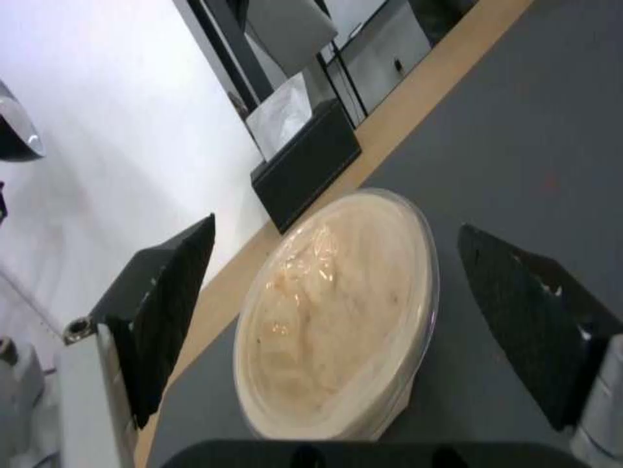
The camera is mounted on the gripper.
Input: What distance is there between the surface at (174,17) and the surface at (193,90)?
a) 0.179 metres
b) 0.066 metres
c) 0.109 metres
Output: c) 0.109 metres
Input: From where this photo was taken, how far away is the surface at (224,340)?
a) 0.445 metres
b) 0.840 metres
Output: a) 0.445 metres
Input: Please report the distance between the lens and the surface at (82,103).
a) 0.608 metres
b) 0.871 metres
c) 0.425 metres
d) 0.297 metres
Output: a) 0.608 metres
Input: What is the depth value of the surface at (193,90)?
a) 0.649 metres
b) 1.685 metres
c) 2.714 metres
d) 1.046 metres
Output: a) 0.649 metres
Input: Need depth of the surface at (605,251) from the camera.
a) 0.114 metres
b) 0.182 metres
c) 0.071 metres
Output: b) 0.182 metres
